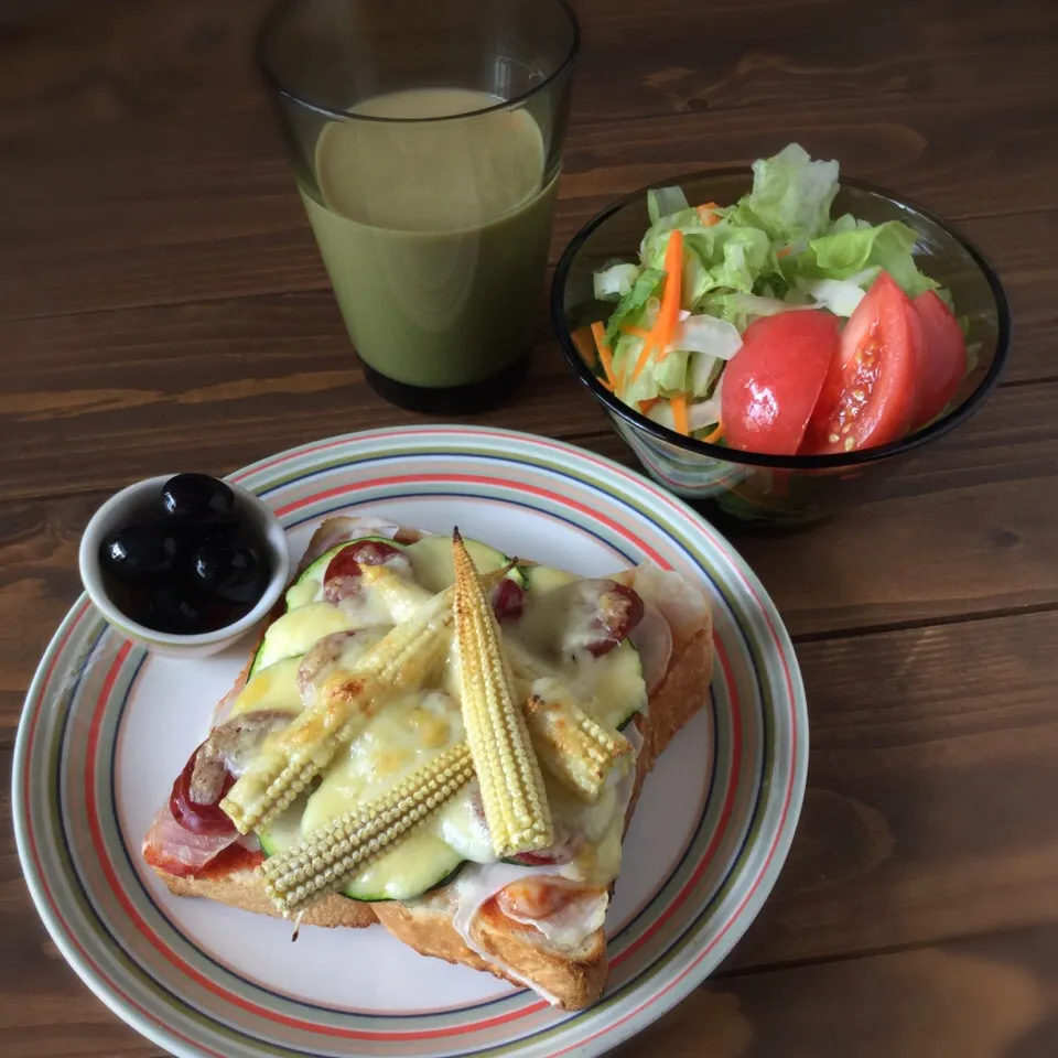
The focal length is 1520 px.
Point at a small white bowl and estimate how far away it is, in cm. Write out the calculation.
Location: (171, 639)
Opposite edges: (78, 560), (285, 582)
Apparent span = √((285 − 78)² + (582 − 560)²) = 208 px
True span ≈ 5.8 cm
Depth = focal length × true span ÷ apparent span = 1520 × 5.8 ÷ 208 = 42.4 cm
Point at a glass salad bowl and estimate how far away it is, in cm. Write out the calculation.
Location: (759, 472)
Opposite edges: (571, 366), (1004, 356)
Apparent span = √((1004 − 571)² + (366 − 356)²) = 433 px
True span ≈ 13.0 cm
Depth = focal length × true span ÷ apparent span = 1520 × 13.0 ÷ 433 = 45.6 cm
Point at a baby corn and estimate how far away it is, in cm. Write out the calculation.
Location: (496, 723)
Opposite edges: (454, 531), (525, 851)
Apparent span = √((525 − 454)² + (851 − 531)²) = 328 px
True span ≈ 7.7 cm
Depth = focal length × true span ÷ apparent span = 1520 × 7.7 ÷ 328 = 35.7 cm
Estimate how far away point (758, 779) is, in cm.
40.5
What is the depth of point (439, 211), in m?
0.440
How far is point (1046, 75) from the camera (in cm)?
62.3
